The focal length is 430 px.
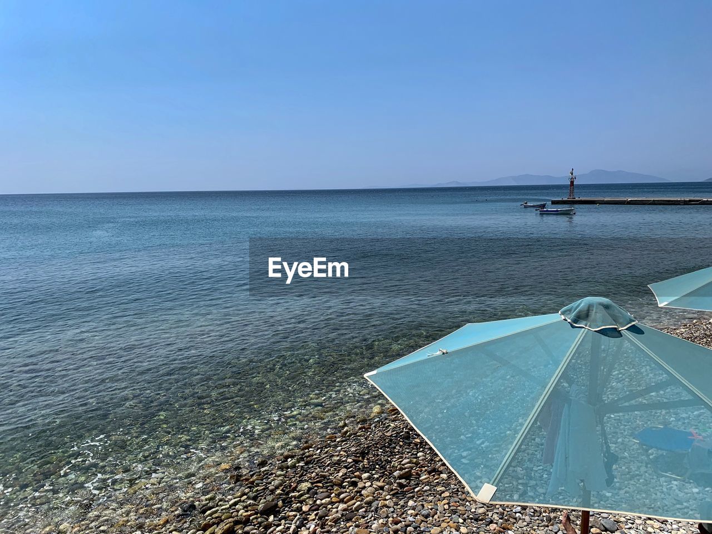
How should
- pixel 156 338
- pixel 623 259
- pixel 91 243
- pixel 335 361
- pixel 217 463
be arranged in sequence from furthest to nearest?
pixel 91 243 > pixel 623 259 > pixel 156 338 > pixel 335 361 > pixel 217 463

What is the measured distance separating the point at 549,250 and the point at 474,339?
34122mm

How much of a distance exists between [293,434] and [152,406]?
168 inches

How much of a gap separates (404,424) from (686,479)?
679 cm

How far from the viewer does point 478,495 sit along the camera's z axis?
10.9 feet

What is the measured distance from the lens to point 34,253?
135 feet

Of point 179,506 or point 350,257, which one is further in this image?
point 350,257

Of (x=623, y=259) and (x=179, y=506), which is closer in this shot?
(x=179, y=506)

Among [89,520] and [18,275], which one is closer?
[89,520]

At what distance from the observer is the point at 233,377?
1277 cm

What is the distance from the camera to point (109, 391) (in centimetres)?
1220

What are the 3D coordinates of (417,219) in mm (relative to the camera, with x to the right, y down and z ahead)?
(10515, -8136, 72875)

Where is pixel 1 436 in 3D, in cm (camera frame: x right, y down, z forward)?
(-843, 404, 1015)

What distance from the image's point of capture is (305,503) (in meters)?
7.33

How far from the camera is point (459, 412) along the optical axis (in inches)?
161

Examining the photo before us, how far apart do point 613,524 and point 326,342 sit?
10.6 m

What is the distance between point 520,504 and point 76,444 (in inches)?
407

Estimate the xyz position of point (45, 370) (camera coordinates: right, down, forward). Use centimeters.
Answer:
(-999, 334, 1370)

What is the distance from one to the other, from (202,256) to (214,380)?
2664cm

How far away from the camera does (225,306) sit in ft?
67.8

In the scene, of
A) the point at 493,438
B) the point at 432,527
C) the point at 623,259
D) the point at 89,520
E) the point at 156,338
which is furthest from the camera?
the point at 623,259

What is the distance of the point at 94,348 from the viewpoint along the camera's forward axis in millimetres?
15516

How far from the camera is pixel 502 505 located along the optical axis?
6.70m
